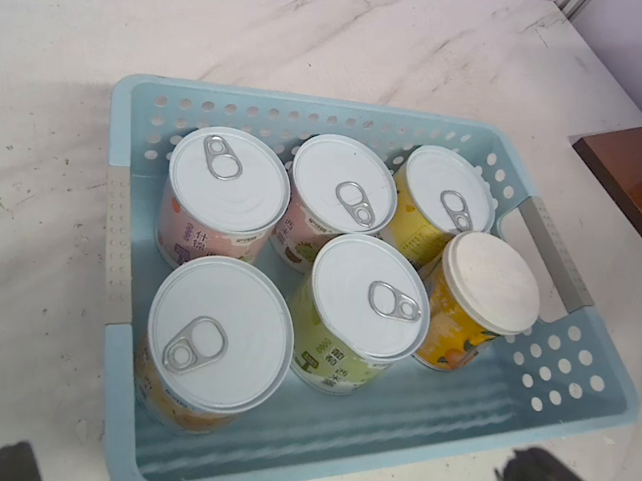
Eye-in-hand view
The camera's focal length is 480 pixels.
Input: Which of the surface at (14,81) or the surface at (533,159) is the shorter distance from the camera?
Output: The surface at (14,81) and the surface at (533,159) differ in depth, and the closer of them is the surface at (14,81).
Input: So how far is the surface at (320,161) from the surface at (533,159)?
Output: A string stretched from the surface at (320,161) to the surface at (533,159) would measure 0.322 meters.
Input: Of the surface at (208,18) and the surface at (73,442), which sits deeper in the scene?
Output: Of the surface at (208,18) and the surface at (73,442), the one sitting further away is the surface at (208,18).
Input: From the camera, how far is the surface at (250,234)?
Output: The photo places the surface at (250,234) at a depth of 0.278 meters.
Input: What's the distance from my viewpoint to the surface at (320,161)?
Output: The camera sees the surface at (320,161) at a depth of 0.327 meters.
Input: Distance from the surface at (250,234) to the surface at (208,18)?
Output: The distance of the surface at (208,18) from the surface at (250,234) is about 0.269 meters.
